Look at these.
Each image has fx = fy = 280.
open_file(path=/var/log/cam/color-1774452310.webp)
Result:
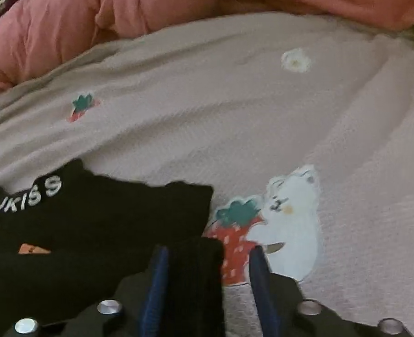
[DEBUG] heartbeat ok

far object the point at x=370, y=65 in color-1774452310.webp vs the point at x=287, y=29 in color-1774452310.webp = point at x=287, y=29 in color-1774452310.webp
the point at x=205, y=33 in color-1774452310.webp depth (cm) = 37.0
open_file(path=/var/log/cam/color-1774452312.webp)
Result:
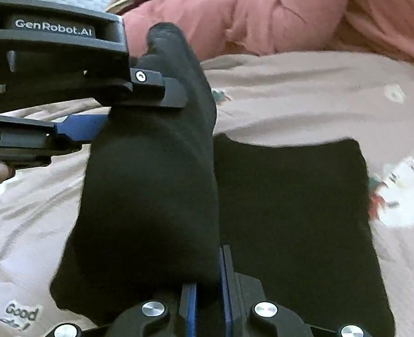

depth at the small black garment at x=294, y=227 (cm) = 20.0
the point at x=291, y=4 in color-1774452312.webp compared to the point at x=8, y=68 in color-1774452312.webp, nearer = point at x=8, y=68 in color-1774452312.webp
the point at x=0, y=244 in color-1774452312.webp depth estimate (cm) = 27.6
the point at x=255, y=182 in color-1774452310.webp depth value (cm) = 20.8
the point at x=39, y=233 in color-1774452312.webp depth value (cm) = 28.2
